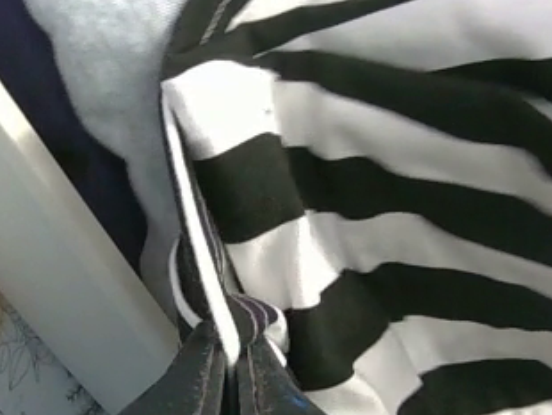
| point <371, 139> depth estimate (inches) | 6.8 |
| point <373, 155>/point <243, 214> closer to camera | point <243, 214> |
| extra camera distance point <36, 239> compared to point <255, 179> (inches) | 1.8 |
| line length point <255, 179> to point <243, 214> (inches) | 0.3 |
